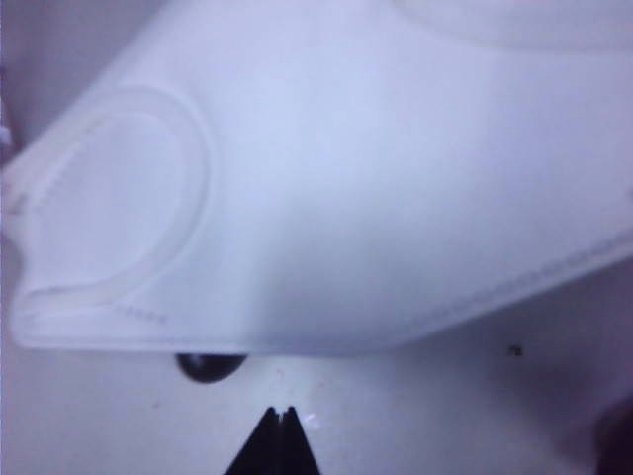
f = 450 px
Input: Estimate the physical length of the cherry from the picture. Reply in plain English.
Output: The span of the cherry along its longest direction is 14 millimeters.
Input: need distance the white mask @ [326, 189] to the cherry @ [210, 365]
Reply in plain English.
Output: The real-world distance between the white mask and the cherry is approximately 53 millimeters.
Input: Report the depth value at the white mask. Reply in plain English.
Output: Along the camera's viewing axis, the white mask is 117 millimeters out.
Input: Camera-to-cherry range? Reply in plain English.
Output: Looking through the camera, the cherry is about 110 millimeters away.
